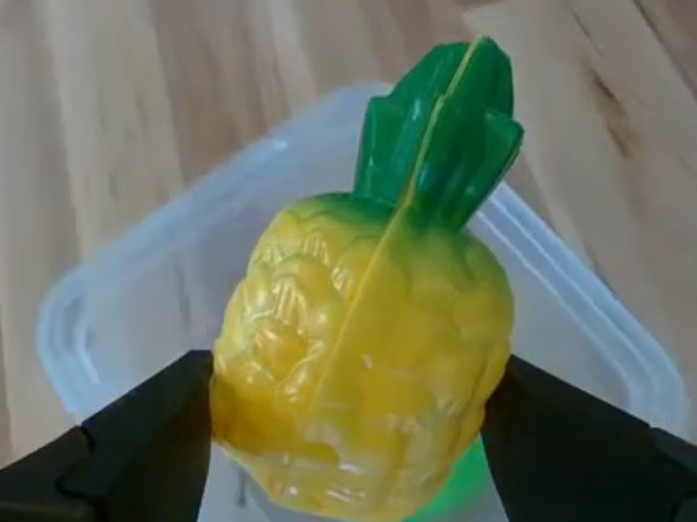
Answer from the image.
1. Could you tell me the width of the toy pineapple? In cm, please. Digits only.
4.0
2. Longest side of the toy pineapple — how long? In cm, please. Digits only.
7.9
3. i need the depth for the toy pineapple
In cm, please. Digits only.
8.3
